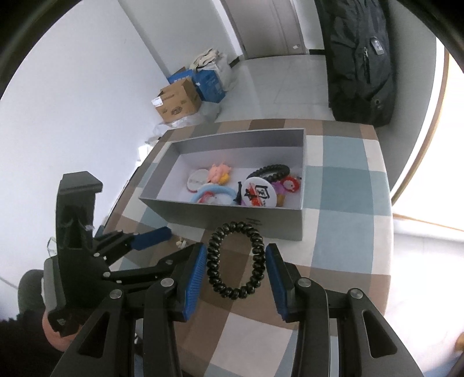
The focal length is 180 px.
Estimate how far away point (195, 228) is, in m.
0.219
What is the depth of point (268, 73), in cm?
139.1
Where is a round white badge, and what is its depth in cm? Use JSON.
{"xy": [258, 192], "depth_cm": 18.1}
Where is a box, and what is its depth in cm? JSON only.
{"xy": [177, 101], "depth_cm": 96.5}
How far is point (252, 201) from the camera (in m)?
0.191
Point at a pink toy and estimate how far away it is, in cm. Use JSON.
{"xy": [218, 176], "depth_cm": 22.7}
